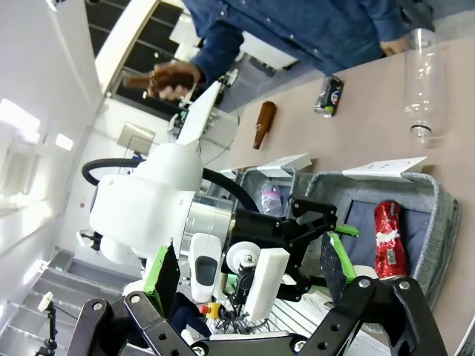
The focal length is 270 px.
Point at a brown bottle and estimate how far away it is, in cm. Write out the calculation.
Position in the image: (268, 110)
Opposite edges: (256, 148), (271, 101)
Size in pixels = sqrt((271 - 256)^2 + (148 - 101)^2) = 49 px
True size: about 19.5 cm
Depth = focal length * true size / size in pixels = 270 * 19.5 / 49 = 107.4 cm
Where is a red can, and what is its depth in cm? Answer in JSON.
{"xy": [391, 259], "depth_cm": 36.3}
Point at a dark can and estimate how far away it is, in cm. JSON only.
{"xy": [327, 101], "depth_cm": 68.0}
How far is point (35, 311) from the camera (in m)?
2.636
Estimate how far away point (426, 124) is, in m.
0.371
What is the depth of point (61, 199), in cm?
435.1
